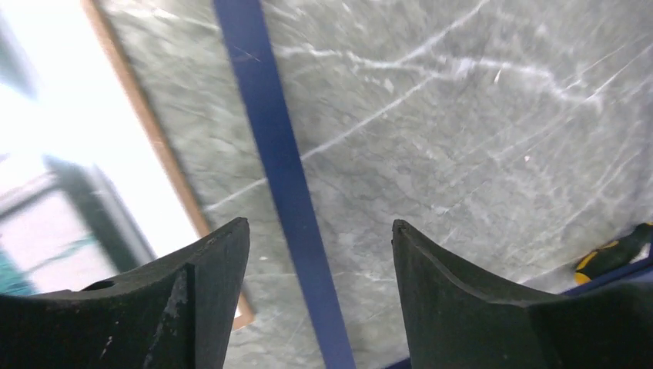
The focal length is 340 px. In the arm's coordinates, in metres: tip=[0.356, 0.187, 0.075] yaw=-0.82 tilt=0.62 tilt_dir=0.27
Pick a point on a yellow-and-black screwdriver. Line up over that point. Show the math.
Yellow-and-black screwdriver: at (613, 255)
Going straight down, the gripper lands at: (291, 181)
Offset right in the picture ≈ 0.314 m
Offset up in the picture ≈ -0.107 m
Picture right, in the arm's axes = (cos(yaw), sin(yaw)) = (cos(-0.82), sin(-0.82)) = (0.682, -0.731)
Picture up, in the arm's axes = (-sin(yaw), cos(yaw)) = (0.731, 0.682)
Move = offset right × picture right + offset up × picture up = 0.314 × (0.682, -0.731) + (-0.107) × (0.731, 0.682) = (0.136, -0.303) m
Goal = tip + move = (0.356, 0.187) + (0.136, -0.303) = (0.492, -0.116) m
Length of the move = √(0.136² + (-0.303)²) = 0.332 m
Already lined up (within 0.02 m)? 0.332 ≥ 0.02, so no
